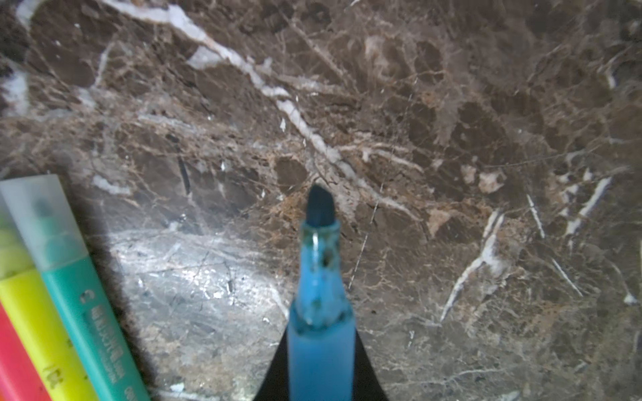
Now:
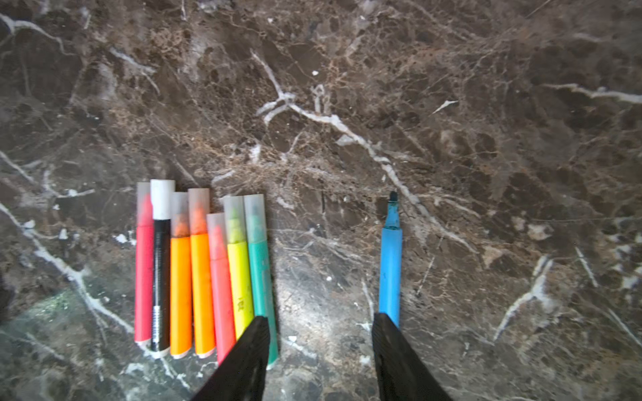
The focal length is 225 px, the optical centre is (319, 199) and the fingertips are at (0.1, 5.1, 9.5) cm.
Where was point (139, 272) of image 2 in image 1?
out of view
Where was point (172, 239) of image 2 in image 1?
out of view
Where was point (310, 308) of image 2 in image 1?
[196, 341]
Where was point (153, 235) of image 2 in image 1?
out of view
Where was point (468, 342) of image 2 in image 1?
[413, 330]
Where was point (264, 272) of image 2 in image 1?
[95, 310]
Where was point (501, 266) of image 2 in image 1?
[448, 232]
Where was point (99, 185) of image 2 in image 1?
out of view
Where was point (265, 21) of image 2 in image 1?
out of view
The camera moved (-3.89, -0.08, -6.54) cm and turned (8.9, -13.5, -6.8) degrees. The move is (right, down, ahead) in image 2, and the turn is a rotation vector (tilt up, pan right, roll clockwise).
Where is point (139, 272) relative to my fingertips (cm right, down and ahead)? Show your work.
Same point in image 1: out of view, so can't triangulate
Depth by eye ≈ 19.4 cm
Right of the camera ≈ -15.6 cm
Down from the camera ≈ 5.9 cm
Offset = (right, down, depth) - fingertips = (-15.6, 5.9, 19.4) - (0.1, 5.1, 9.5) = (-15.7, 0.8, 9.9) cm
Would the fingertips close on that exact spot? no
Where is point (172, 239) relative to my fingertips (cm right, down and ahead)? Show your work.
Same point in image 1: out of view, so can't triangulate
Depth by eye ≈ 18.9 cm
Right of the camera ≈ -12.4 cm
Down from the camera ≈ 3.2 cm
Offset = (right, down, depth) - fingertips = (-12.4, 3.2, 18.9) - (0.1, 5.1, 9.5) = (-12.5, -1.9, 9.4) cm
Would the fingertips close on that exact spot? no
